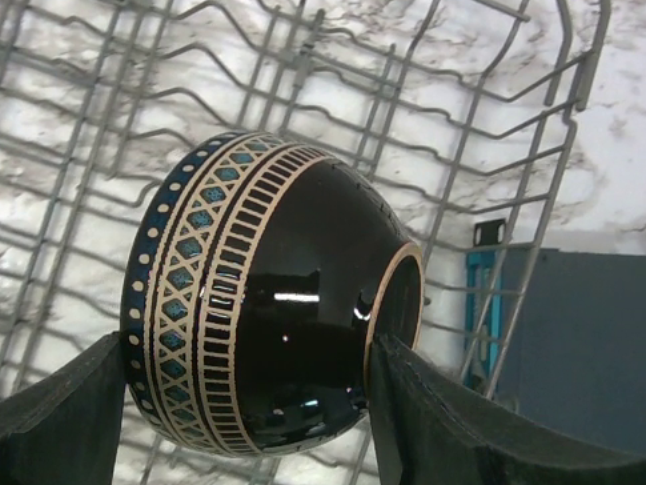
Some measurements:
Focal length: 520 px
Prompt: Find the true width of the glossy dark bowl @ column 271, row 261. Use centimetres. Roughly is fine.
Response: About 6 cm.

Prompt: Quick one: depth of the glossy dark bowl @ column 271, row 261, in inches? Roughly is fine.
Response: About 5 in.

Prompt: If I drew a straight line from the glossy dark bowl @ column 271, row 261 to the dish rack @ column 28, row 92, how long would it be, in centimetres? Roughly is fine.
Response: About 31 cm.

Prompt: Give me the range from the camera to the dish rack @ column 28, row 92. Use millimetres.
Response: About 352 mm.

